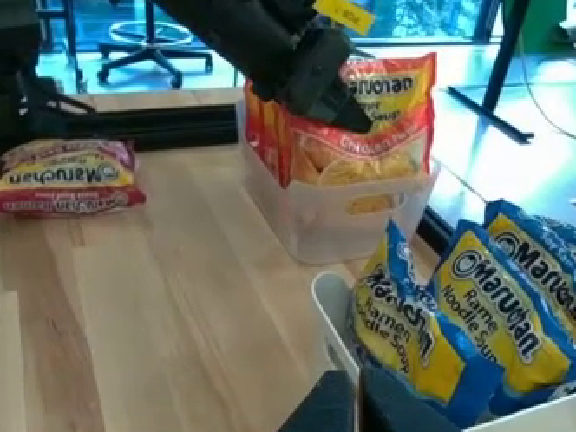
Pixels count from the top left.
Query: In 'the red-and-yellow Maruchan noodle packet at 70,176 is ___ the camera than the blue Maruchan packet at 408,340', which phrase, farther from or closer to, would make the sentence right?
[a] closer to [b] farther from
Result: b
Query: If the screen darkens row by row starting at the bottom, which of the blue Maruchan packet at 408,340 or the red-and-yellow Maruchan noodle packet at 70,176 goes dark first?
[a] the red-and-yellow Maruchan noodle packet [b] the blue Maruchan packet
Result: b
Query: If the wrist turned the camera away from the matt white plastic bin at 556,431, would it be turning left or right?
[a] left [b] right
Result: a
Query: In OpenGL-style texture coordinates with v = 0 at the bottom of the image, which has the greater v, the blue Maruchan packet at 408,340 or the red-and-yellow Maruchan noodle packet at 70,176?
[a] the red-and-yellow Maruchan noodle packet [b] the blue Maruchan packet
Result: a
